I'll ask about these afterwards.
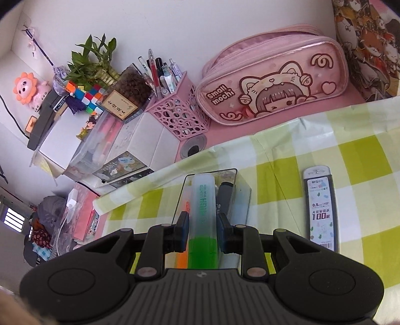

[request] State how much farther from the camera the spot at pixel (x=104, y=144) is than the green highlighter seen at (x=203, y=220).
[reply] Approximately 7.0 inches.
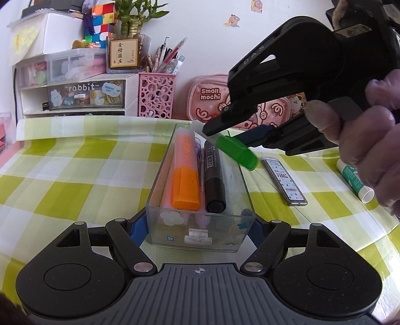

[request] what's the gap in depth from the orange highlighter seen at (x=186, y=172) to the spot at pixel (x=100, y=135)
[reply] Approximately 3.6 inches.
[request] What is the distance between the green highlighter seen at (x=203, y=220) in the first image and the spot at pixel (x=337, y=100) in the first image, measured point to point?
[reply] Approximately 9.8 inches.
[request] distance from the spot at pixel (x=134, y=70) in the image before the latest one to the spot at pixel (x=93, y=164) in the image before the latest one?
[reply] Approximately 7.7 inches.
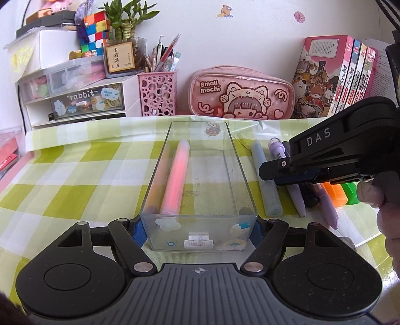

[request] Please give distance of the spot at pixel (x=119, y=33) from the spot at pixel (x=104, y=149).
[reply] Approximately 9.7 inches.
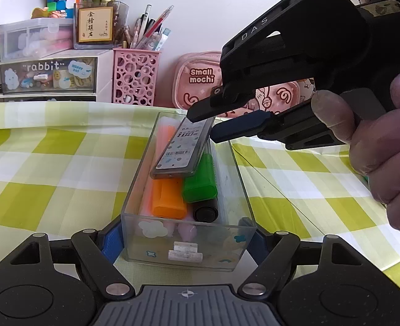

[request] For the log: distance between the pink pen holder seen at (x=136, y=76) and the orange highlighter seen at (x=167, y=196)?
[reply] Approximately 10.5 inches.
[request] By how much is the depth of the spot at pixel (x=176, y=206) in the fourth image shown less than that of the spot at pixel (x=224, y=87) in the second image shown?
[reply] 6.9 inches.
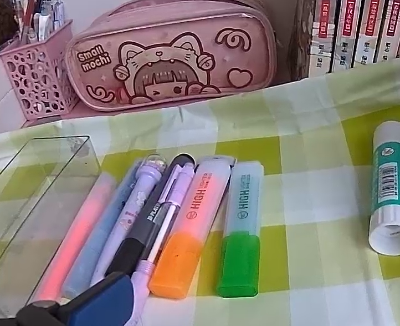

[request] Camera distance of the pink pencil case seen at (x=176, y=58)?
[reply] Approximately 16.5 inches.
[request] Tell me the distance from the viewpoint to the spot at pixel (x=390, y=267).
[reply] Approximately 8.9 inches.
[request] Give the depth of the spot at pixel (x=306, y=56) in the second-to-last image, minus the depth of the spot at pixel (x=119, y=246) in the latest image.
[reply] -7.0 inches.
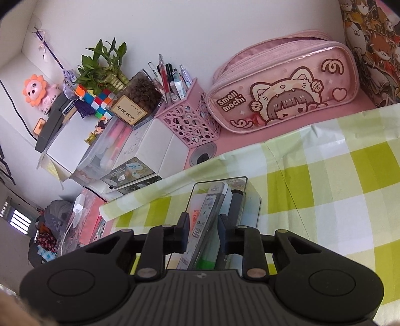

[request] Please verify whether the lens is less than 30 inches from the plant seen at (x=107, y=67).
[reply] Yes.
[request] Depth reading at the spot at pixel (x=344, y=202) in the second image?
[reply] Approximately 8.6 inches.
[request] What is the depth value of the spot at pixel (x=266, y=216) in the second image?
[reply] Approximately 7.2 inches.
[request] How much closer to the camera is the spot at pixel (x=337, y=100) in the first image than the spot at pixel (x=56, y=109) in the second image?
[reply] 1.4 inches.
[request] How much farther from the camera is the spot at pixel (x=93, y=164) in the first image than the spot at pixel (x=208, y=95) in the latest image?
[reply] 2.3 inches.
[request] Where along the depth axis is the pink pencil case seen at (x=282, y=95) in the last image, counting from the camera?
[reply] Approximately 8.4 inches.
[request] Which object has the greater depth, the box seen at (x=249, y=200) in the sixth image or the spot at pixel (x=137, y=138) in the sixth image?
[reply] The spot at pixel (x=137, y=138) in the sixth image.
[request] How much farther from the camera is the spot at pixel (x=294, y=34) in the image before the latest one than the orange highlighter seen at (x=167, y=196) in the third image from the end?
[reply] 11.3 inches.
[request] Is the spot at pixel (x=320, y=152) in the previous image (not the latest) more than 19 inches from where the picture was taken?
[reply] No.
